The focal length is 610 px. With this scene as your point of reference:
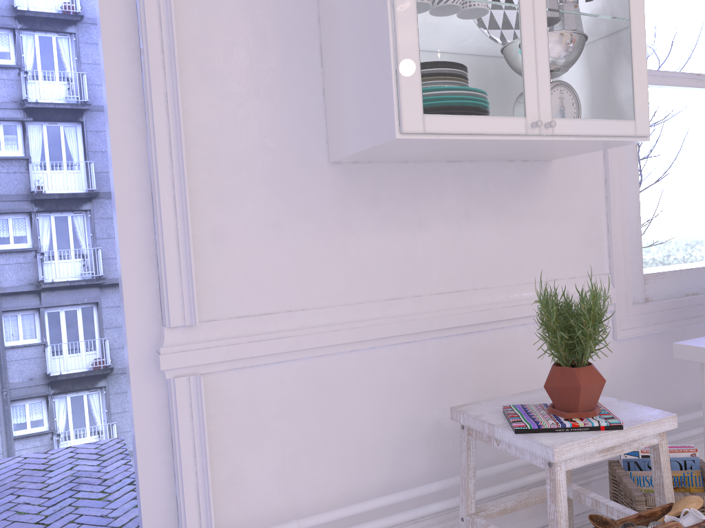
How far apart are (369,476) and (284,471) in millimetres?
266

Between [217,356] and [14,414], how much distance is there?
3541 millimetres

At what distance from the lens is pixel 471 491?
1.67 m

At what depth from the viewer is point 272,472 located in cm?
166

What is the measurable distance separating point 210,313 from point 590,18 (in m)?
1.26

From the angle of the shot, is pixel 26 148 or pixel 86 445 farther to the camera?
pixel 26 148

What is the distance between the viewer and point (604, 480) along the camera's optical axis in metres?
2.18

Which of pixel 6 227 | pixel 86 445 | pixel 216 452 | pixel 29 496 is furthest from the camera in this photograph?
pixel 6 227

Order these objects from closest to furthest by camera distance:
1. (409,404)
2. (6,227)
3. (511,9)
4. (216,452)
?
(511,9), (216,452), (409,404), (6,227)

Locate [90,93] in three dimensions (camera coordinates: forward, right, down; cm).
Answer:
(452, -194, -127)

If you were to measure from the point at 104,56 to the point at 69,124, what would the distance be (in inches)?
131

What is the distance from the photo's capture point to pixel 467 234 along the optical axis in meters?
1.93

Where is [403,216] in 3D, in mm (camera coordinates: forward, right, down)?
(1828, 152, -143)

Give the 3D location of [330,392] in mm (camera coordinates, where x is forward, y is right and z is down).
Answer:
(1734, -62, 365)

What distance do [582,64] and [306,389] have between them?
45.0 inches

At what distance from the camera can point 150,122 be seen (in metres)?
1.51

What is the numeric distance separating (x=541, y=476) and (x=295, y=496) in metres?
0.83

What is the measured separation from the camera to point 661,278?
7.75 feet

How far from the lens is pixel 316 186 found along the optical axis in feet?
5.60

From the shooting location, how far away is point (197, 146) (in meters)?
1.57

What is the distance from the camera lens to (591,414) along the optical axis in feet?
4.78

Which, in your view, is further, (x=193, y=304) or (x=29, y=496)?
(x=29, y=496)

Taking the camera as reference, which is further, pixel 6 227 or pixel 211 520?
pixel 6 227
